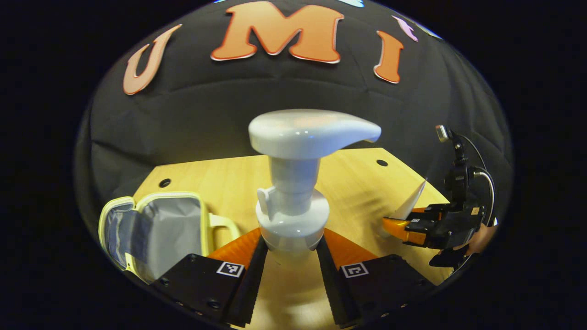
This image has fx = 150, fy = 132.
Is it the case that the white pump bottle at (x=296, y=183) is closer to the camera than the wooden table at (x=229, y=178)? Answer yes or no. Yes.
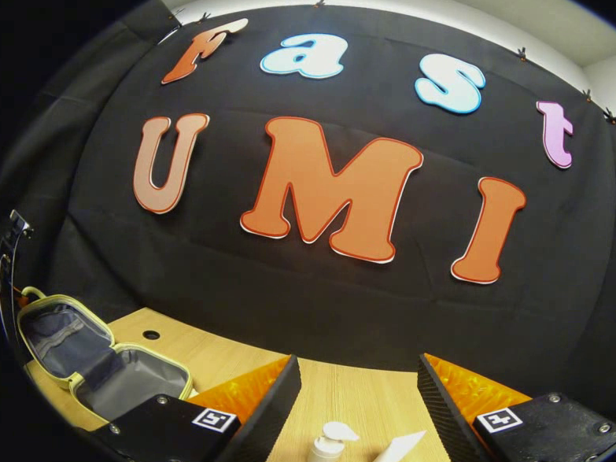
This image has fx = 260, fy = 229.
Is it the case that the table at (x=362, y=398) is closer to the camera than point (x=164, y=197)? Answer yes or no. Yes.
